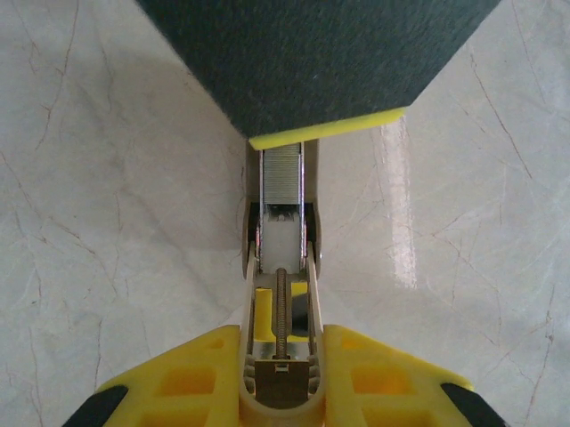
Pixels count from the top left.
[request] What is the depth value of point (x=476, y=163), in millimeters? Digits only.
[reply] 150
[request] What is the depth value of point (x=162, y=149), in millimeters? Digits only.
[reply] 136
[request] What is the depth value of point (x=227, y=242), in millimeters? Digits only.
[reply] 142
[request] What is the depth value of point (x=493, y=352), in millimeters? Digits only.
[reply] 158
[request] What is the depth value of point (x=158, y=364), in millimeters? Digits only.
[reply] 70
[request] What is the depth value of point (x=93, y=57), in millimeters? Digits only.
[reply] 131
